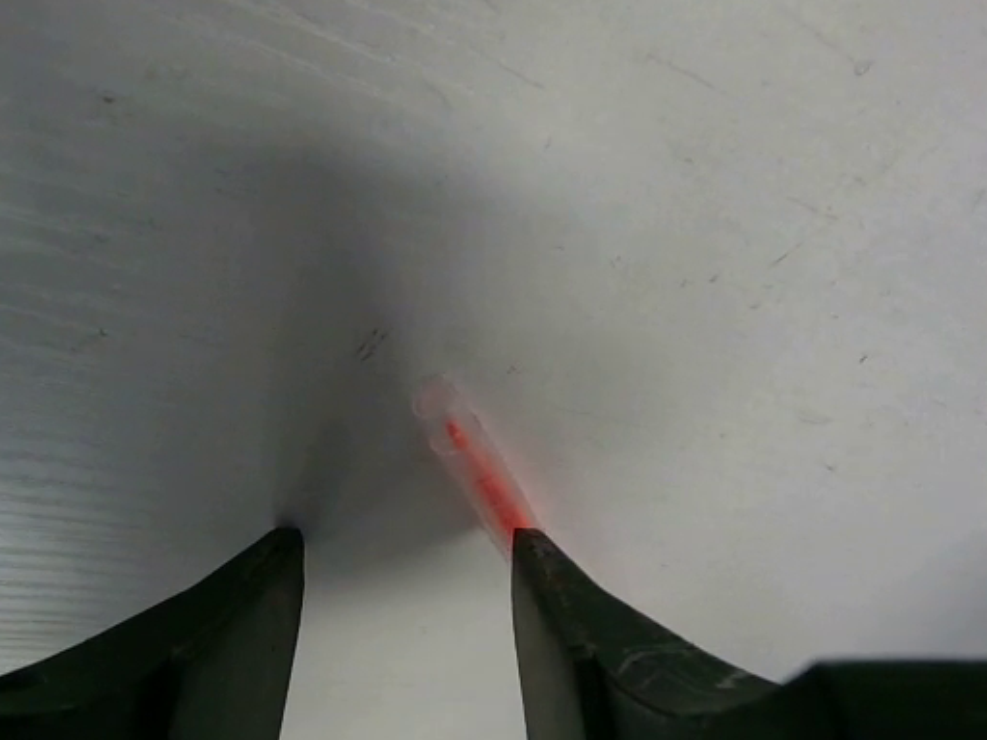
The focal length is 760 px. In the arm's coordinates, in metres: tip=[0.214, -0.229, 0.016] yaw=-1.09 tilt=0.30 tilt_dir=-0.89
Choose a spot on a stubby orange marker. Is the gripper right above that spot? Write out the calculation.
Stubby orange marker: pixel (459, 442)
Where the gripper would land: (396, 520)
Gap right in the image ≈ 0.013 m
Gap up in the image ≈ 0.020 m
Image right, in the arm's axes = (cos(yaw), sin(yaw)) = (cos(-1.09), sin(-1.09)) = (0.462, -0.887)
Image up, in the arm's axes = (-sin(yaw), cos(yaw)) = (0.887, 0.462)
Move = gap right · image right + gap up · image up = 0.013 · (0.462, -0.887) + 0.020 · (0.887, 0.462) = (0.024, -0.002) m
Target = tip + move = (0.214, -0.229) + (0.024, -0.002) = (0.238, -0.231) m
Distance to move = √(0.024² + (-0.002)²) = 0.024 m
Lined up (within 0.02 m)? 0.024 ≥ 0.02, so no
